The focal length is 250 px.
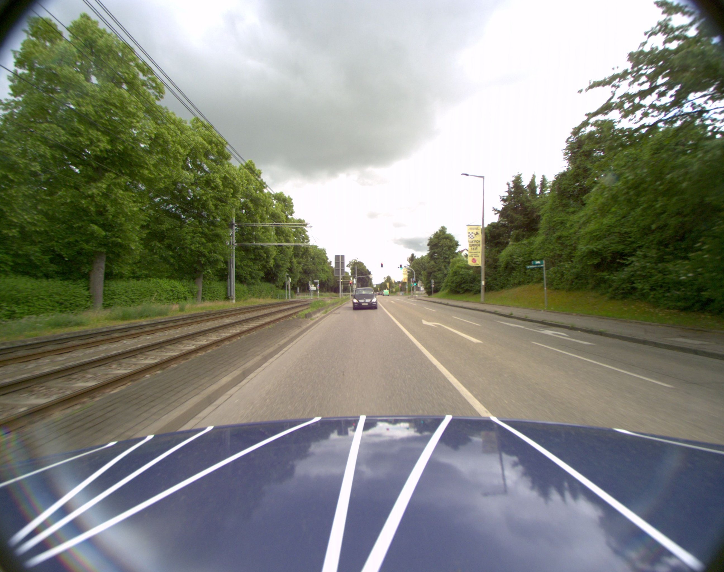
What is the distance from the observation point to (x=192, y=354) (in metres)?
6.82

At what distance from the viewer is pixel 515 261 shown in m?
20.6

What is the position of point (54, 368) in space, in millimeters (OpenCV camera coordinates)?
(-6872, 1773, 5652)

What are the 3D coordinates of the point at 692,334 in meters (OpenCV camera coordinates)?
(10.00, 1.39, 7.73)

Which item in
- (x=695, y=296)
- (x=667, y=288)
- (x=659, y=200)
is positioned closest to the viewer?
(x=659, y=200)

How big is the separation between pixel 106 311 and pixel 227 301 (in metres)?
11.7

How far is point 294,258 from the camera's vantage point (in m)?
43.0

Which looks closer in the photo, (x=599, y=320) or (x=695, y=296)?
(x=695, y=296)

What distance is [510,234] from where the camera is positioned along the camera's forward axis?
24086mm

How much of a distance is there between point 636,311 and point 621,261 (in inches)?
188

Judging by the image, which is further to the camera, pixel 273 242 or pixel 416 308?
pixel 273 242

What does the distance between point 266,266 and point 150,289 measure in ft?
55.3

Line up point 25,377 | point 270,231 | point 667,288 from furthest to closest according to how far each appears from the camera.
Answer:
point 270,231
point 667,288
point 25,377

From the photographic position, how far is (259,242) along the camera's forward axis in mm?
27550

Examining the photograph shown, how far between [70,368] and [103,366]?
3.08 feet

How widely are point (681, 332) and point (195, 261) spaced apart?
30581 millimetres

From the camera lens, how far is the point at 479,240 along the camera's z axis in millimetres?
22131

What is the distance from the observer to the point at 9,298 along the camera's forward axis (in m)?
9.50

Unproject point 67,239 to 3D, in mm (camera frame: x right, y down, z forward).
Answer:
(-13766, -2297, 11831)

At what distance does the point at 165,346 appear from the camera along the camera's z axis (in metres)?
7.10

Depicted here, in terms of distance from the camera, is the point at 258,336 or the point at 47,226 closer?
the point at 258,336

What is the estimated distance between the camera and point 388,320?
12.4 m

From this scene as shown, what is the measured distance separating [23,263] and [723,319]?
992 inches
